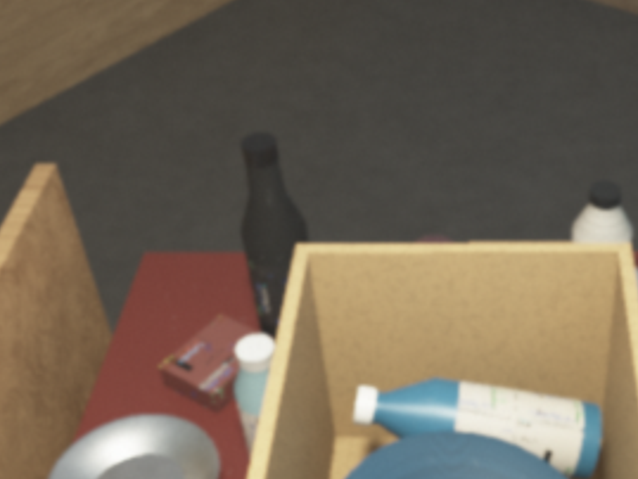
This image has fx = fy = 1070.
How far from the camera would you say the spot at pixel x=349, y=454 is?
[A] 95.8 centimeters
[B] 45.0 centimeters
[A]
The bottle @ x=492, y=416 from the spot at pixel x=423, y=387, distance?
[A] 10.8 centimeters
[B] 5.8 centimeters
[B]
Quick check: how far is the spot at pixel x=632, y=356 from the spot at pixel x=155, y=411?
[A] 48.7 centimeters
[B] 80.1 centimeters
[A]
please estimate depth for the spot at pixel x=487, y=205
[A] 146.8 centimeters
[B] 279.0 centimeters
[B]
